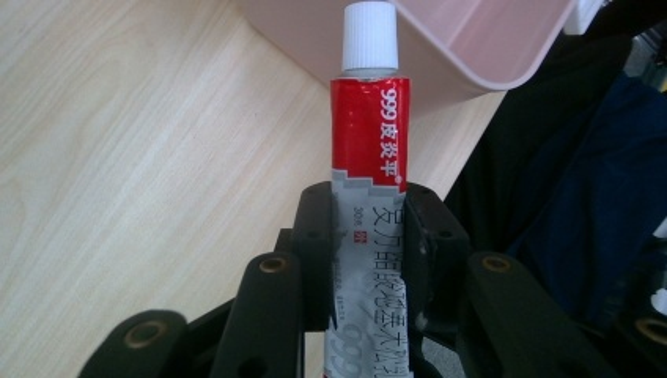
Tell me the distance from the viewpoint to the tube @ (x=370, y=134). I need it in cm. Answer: approx. 9.1 centimetres
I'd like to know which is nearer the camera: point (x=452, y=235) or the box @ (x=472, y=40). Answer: point (x=452, y=235)
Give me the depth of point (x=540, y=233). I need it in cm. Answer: approx. 35.3 centimetres
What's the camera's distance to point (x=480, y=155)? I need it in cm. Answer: approx. 38.6 centimetres
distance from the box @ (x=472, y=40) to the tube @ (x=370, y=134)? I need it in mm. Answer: approx. 232 millimetres
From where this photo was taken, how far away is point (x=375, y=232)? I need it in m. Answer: approx. 0.095 metres
